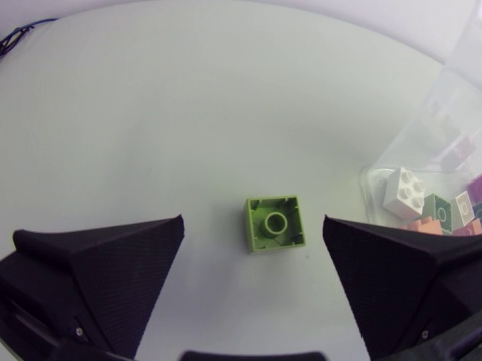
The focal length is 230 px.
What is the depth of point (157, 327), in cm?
10.4
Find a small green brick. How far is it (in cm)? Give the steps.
Position in the image: (272, 212)
Endpoints: (271, 197), (277, 248)
Size in pixels = √((277 - 271)² + (248 - 197)²) = 51 px
Physical size ≈ 3.0 cm
Distance = focal length × physical size / size in pixels = 230 × 3.0 / 51 = 13.5 cm
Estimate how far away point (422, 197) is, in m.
0.149
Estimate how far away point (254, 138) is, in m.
0.177
